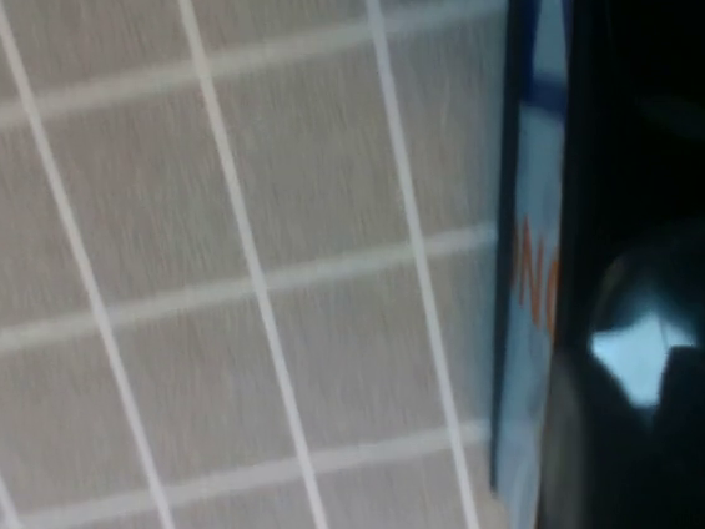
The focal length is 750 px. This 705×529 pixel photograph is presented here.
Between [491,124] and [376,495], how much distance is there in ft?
0.328

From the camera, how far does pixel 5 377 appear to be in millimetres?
186

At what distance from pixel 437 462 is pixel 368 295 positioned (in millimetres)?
49

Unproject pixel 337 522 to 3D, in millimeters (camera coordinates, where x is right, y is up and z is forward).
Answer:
(-4, -68, 200)

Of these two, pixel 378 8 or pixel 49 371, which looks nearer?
pixel 378 8

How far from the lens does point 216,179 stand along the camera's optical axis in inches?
6.88

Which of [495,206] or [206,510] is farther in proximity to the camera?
[206,510]

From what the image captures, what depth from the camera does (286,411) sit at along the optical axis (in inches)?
7.52

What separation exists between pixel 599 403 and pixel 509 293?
0.086m

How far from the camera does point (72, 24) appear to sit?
0.165m

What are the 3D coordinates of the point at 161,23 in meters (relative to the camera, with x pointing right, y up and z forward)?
(-0.042, 0.053, 0.165)

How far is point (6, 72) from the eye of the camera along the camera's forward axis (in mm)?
167

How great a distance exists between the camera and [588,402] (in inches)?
3.71

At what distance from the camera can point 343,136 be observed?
0.567ft

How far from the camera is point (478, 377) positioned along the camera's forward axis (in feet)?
0.625

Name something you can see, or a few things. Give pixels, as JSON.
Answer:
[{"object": "glossy dark lens", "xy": [635, 344]}]

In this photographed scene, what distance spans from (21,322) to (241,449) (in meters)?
0.063

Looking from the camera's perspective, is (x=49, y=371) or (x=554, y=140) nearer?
(x=554, y=140)
